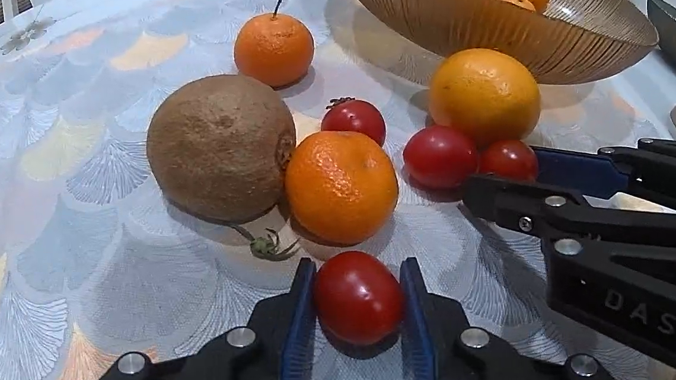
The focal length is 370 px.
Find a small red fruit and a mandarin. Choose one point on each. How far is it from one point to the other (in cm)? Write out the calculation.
Small red fruit: at (348, 113), depth ≈ 15.2 cm
Mandarin: at (341, 185), depth ≈ 11.9 cm
Offset across the image ≈ 3.0 cm
Depth offset = 15.2 - 11.9 = 3.3 cm
Straight-line distance = √(offset across the image² + depth offset²) = √(3.0² + 3.3²) = 4.5 cm
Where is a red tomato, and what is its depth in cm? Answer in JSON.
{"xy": [357, 297], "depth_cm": 10.3}
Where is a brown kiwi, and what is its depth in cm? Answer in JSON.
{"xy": [223, 140], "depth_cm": 11.1}
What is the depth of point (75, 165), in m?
0.144
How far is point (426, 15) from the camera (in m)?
0.170
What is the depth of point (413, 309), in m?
0.097
